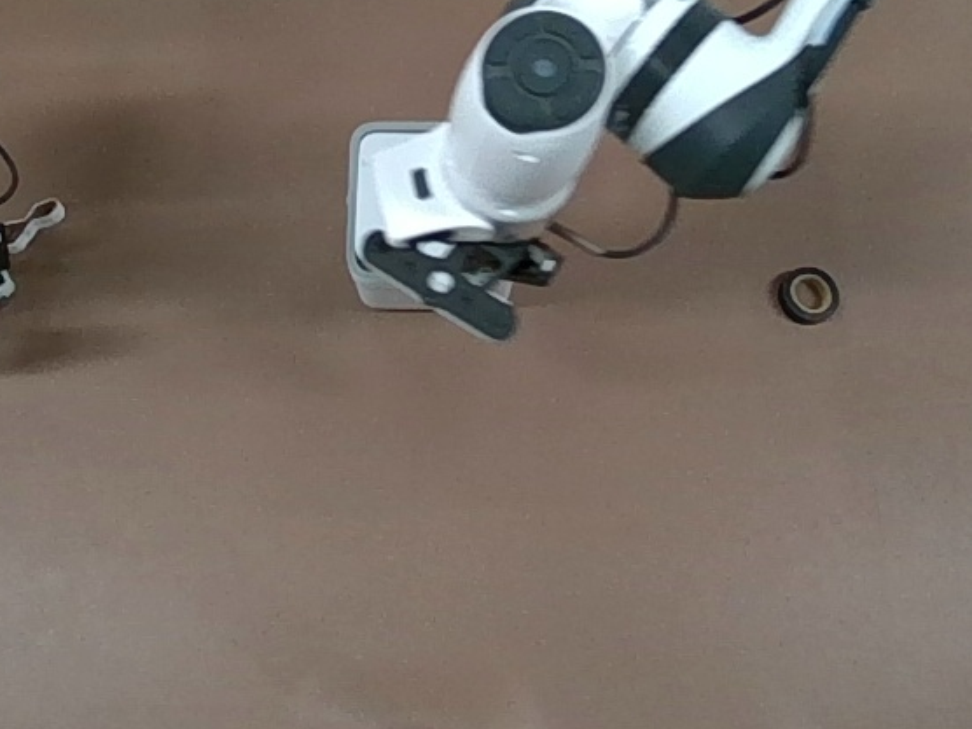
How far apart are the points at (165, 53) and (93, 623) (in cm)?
56.8
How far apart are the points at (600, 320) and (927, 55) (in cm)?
45.4
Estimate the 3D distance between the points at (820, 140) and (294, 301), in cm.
55.4
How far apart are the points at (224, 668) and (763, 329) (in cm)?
58.1
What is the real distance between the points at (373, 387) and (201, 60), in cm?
39.7
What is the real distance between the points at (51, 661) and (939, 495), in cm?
80.4
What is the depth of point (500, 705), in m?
0.978
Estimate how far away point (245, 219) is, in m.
1.152
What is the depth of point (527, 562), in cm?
102.4
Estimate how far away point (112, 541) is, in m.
1.043
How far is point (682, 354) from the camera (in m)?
1.088
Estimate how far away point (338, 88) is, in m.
1.197
